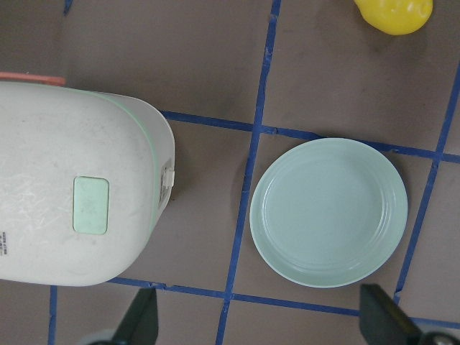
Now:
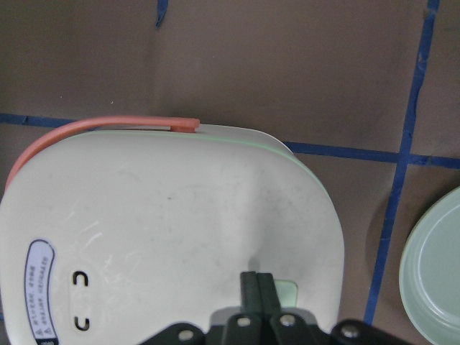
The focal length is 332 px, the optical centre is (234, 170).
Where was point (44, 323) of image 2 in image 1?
out of view
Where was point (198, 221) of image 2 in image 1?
[42, 136]
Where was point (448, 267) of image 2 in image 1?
[290, 214]
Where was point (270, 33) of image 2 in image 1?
[154, 25]
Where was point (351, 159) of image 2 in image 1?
[218, 127]
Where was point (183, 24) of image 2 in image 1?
[85, 13]
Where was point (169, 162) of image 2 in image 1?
[24, 98]
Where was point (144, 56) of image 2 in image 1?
[53, 36]
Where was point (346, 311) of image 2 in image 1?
[217, 249]
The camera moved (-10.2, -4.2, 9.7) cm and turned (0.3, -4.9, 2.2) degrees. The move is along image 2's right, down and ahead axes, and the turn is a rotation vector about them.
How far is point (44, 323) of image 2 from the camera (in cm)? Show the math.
Match in image 1: out of view, so can't triangulate
Depth ≈ 16.9 cm
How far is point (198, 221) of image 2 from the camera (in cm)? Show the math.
Match in image 1: (42, 136)
Lens distortion: small
With the camera's turn undone = (42, 136) rotated by (-0.3, 4.9, -2.2) degrees = (77, 146)
Parallax in x = 77 - 198 = -121 px
Pixels from centre = 77 - 234 = -157 px
Depth = (focal length * move right - pixels from centre * move ahead) / parallax = (332 * (-10.2) - (-157) * 9.7) / (-121) = (-3386.4 - (-1522.9)) / (-121) = -1863.5 / (-121) = 15.4 cm
